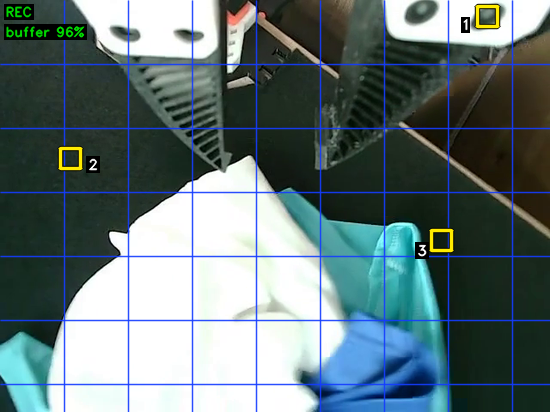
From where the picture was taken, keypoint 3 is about 15.1 in away.
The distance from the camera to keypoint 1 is 2.8 in.
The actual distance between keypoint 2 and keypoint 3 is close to 13.4 in.
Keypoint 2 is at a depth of 12.1 in.
